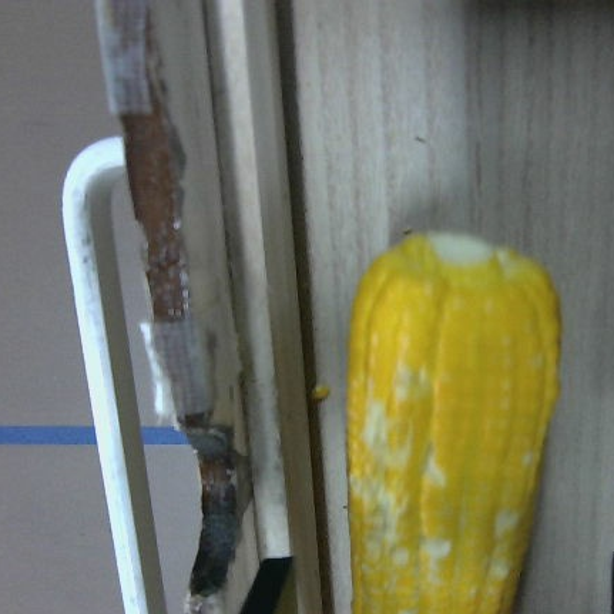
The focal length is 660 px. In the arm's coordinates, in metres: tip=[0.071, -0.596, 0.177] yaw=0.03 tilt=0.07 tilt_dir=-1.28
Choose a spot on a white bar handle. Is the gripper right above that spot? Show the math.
White bar handle: at (93, 174)
Where the gripper would land: (450, 578)
Offset right in the picture ≈ -0.088 m
Offset up in the picture ≈ 0.100 m
Picture right, in the arm's axes = (cos(yaw), sin(yaw)) = (cos(0.03), sin(0.03)) = (1.000, 0.030)
Picture up, in the arm's axes = (-sin(yaw), cos(yaw)) = (-0.030, 1.000)
Move = offset right × picture right + offset up × picture up = -0.088 × (1.000, 0.030) + 0.100 × (-0.030, 1.000) = (-0.091, 0.097) m
Goal = tip + move = (0.071, -0.596) + (-0.091, 0.097) = (-0.020, -0.499) m
Distance to move = √((-0.091)² + 0.097²) = 0.133 m
Lined up (within 0.02 m)? 0.133 ≥ 0.02, so no
